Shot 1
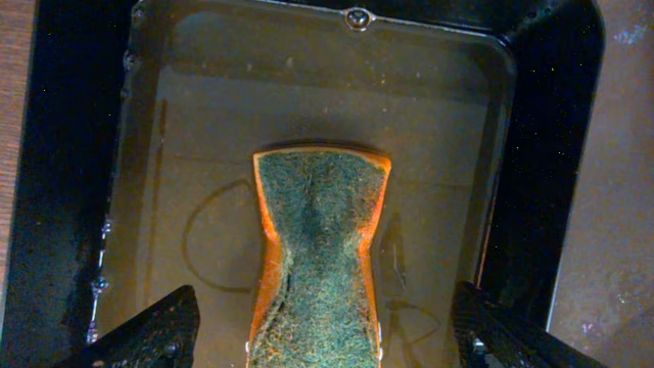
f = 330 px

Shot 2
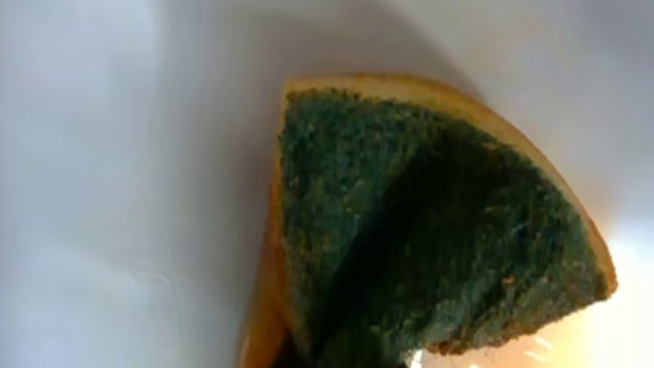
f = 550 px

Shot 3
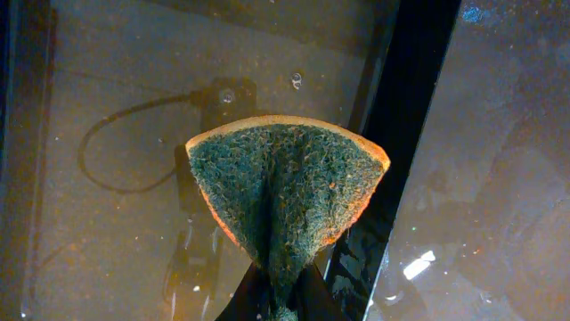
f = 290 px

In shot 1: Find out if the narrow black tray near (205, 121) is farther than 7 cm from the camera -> Yes.
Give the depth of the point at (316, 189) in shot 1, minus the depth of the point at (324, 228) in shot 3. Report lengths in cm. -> 4.5 cm.
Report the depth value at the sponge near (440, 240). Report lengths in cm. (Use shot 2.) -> ~8.2 cm.
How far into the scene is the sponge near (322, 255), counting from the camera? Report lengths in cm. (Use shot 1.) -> ~12.5 cm.
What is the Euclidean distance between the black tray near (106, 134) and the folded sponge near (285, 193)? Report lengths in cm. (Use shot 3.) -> ~10.9 cm.
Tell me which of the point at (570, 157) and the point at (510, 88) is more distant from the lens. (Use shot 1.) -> The point at (510, 88).
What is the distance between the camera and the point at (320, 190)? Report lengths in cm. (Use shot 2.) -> ~8.0 cm.
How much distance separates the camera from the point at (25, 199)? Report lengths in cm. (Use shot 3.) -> ~13.8 cm.
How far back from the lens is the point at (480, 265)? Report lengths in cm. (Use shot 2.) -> ~8.4 cm.
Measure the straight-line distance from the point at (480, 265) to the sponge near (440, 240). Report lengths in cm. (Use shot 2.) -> ~0.8 cm.
